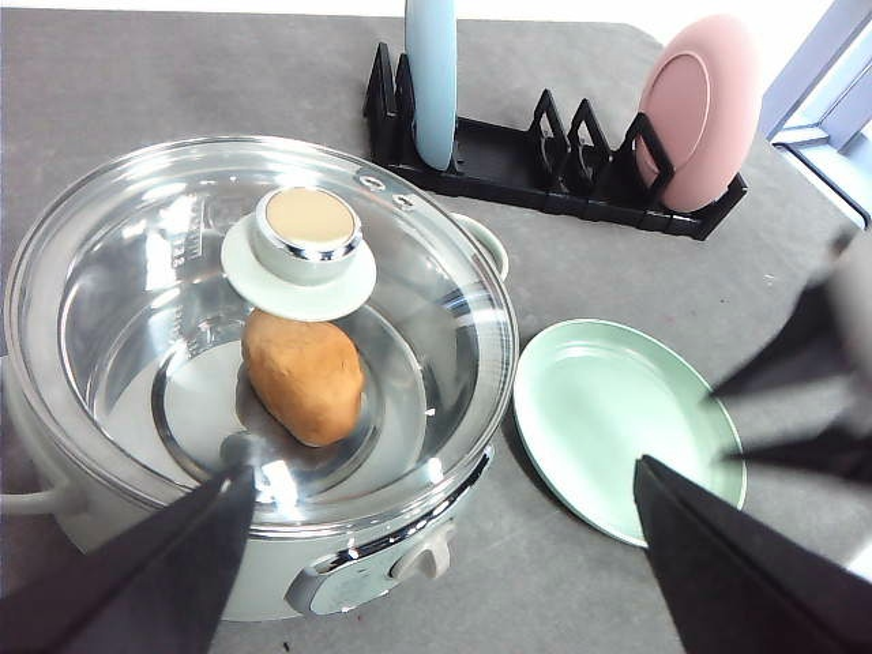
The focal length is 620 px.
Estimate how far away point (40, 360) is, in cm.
26.3
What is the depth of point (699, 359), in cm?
61.1
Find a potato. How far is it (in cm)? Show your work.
Position in the image: (304, 364)
Opposite edges: (249, 371), (360, 392)
Size in the image = sqrt((360 - 249)**2 + (392 - 371)**2) = 113 px
Physical size ~ 6.6 cm
Distance = focal length * physical size / size in the image = 620 * 6.6 / 113 = 36.2 cm
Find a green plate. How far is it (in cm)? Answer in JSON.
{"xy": [606, 398], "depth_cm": 54.0}
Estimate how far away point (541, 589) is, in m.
0.415
